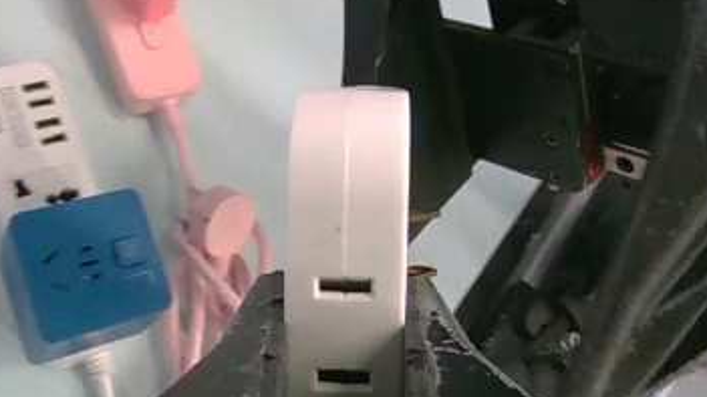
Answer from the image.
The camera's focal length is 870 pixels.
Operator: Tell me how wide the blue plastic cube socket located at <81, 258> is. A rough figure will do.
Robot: About 0.07 m.
